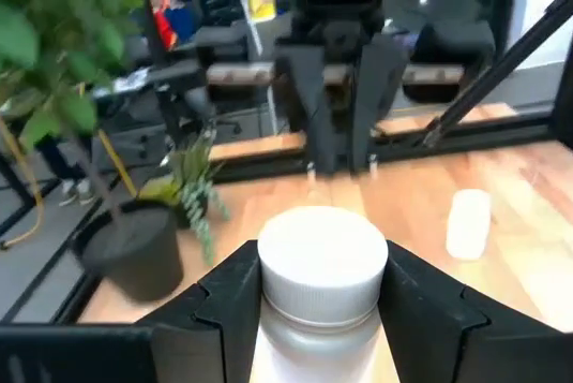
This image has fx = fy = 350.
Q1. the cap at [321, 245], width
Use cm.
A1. 3.1 cm

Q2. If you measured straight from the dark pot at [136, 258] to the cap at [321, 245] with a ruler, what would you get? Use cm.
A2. 33.0 cm

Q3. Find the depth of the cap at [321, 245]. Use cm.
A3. 9.4 cm

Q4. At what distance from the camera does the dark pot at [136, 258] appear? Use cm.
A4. 37.5 cm

